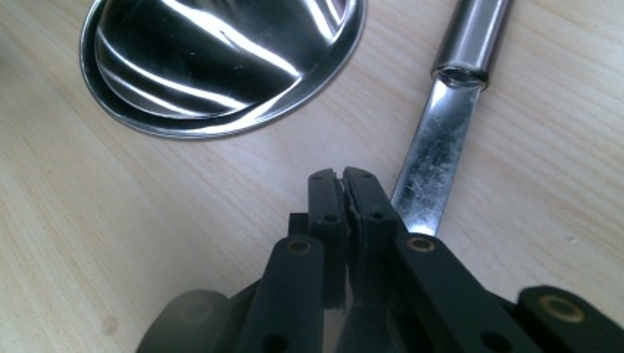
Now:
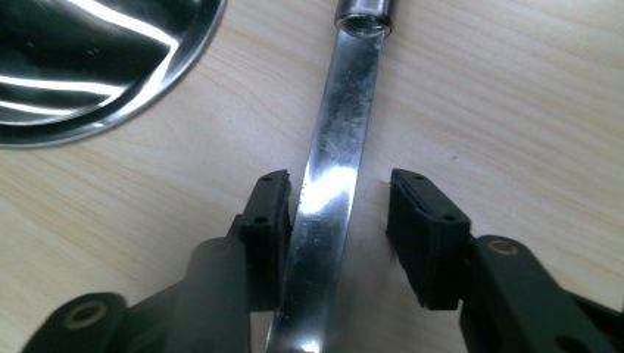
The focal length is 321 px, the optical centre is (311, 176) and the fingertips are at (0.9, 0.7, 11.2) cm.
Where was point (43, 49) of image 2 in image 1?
[200, 58]
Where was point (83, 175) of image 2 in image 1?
[200, 170]
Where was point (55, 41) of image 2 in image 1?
[211, 55]
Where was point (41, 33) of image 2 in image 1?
[202, 46]
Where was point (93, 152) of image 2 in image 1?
[213, 152]
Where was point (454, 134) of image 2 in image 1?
[571, 212]
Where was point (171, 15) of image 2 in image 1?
[302, 53]
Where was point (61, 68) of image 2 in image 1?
[209, 76]
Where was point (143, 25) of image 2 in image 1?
[277, 58]
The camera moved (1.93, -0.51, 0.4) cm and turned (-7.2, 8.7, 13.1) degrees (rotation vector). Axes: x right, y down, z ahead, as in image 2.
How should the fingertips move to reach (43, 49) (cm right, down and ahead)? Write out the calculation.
Same point in image 1: (200, 58)
Lens distortion: small
Corrected for the turn = (200, 58) rotated by (7.2, -8.7, -13.1) degrees = (101, 38)
Parallax in x = 101 - 43 = 58 px
Pixels from centre = 101 - 311 = -210 px
Depth = (focal length * move right - pixels from centre * move ahead) / parallax = (321 * 1.93 - (-210) * 0.4) / 58 = (619.53 - (-84)) / 58 = 703.53 / 58 = 12.1 cm
Right of the camera = (x - centre x) * depth / focal length = (43 - 311) * 12.1 / 321 = -10.1 cm
Down from the camera = (y - centre y) * depth / focal length = (49 - 176) * 12.1 / 321 = -4.8 cm
From the fingertips = (right, down, depth) - fingertips = (-10.1, -4.8, 12.1) - (0.9, 0.7, 11.2) = (-11.0, -5.5, 0.9) cm
Would closing now pinch that exact spot? no
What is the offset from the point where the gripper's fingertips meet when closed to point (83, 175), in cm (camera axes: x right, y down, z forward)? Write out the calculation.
Same point in image 1: (200, 170)
Lens distortion: small
Corrected for the turn = (200, 170) rotated by (7.2, -8.7, -13.1) degrees = (138, 161)
Parallax in x = 138 - 83 = 55 px
Pixels from centre = 138 - 311 = -173 px
Depth = (focal length * move right - pixels from centre * move ahead) / parallax = (321 * 1.93 - (-173) * 0.4) / 55 = (619.53 - (-69.2)) / 55 = 688.73 / 55 = 12.5 cm
Right of the camera = (x - centre x) * depth / focal length = (83 - 311) * 12.5 / 321 = -8.9 cm
Down from the camera = (y - centre y) * depth / focal length = (175 - 176) * 12.5 / 321 = 0.0 cm
From the fingertips = (right, down, depth) - fingertips = (-8.9, 0.0, 12.5) - (0.9, 0.7, 11.2) = (-9.8, -0.7, 1.3) cm
Would closing now pinch that exact spot? no
